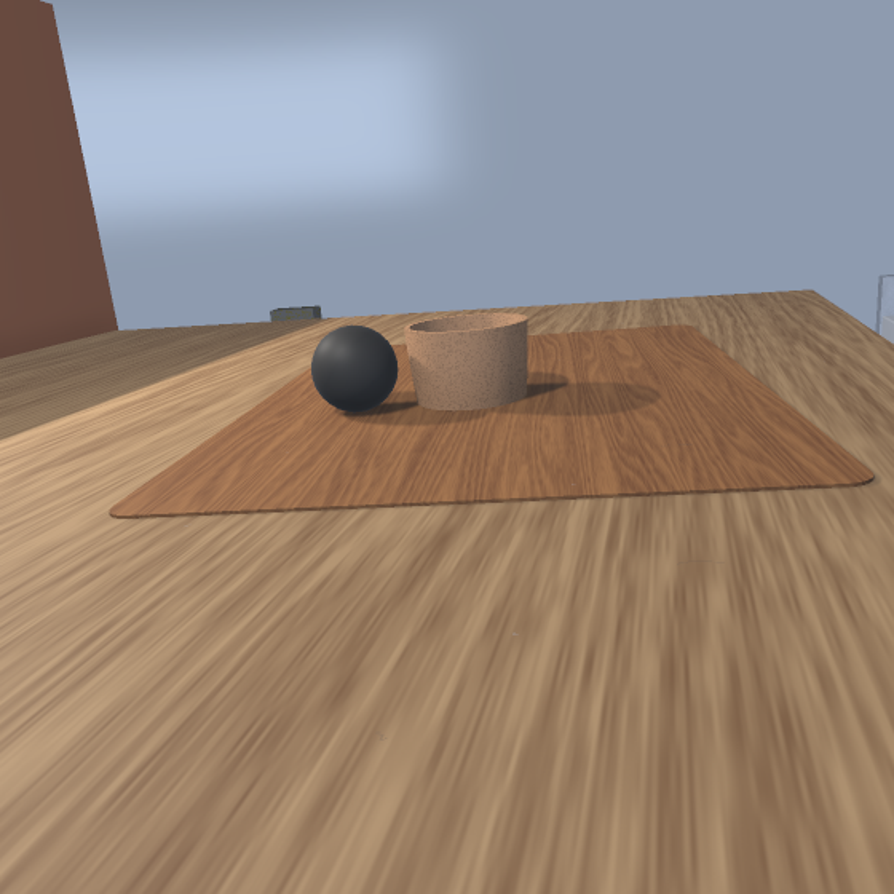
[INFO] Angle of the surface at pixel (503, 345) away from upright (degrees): 4 deg
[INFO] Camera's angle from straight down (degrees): 74 deg
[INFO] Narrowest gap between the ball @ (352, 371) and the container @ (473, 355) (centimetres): 0.9 centimetres
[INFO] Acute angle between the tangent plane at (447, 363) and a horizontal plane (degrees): 86 deg
